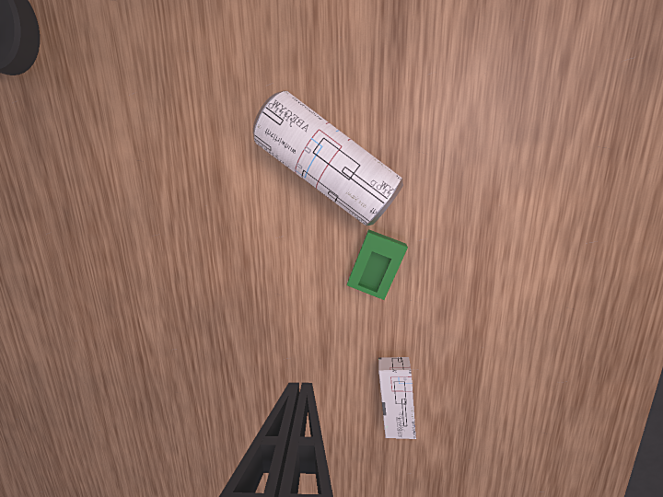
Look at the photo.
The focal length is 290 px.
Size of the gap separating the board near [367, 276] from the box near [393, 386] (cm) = 8 cm
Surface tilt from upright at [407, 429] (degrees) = 90°
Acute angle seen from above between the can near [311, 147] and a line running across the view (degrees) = 36°
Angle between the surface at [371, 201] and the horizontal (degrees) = 8°
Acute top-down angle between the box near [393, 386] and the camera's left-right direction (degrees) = 83°
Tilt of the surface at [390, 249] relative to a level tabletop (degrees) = 0°
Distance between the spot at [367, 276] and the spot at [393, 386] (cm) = 12 cm
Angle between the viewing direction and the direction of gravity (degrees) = 16°
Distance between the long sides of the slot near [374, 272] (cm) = 2 cm
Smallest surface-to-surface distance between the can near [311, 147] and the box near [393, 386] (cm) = 16 cm
